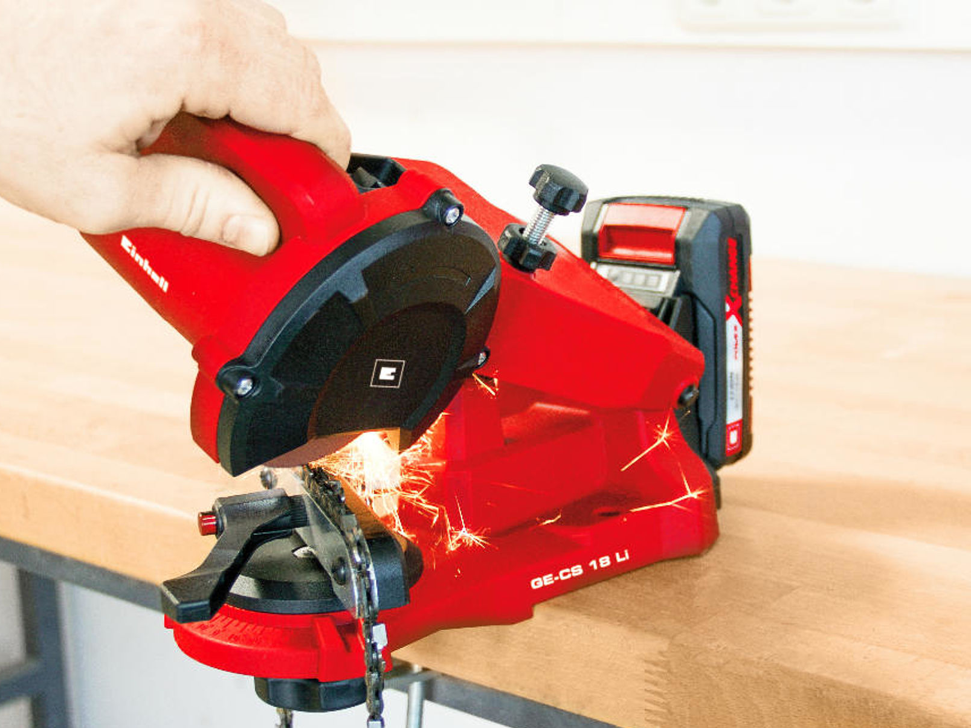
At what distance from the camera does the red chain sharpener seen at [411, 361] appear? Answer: It's 0.680 m away.
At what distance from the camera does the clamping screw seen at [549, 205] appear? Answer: It's 0.702 m away.
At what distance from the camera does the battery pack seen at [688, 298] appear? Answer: It's 0.813 m away.
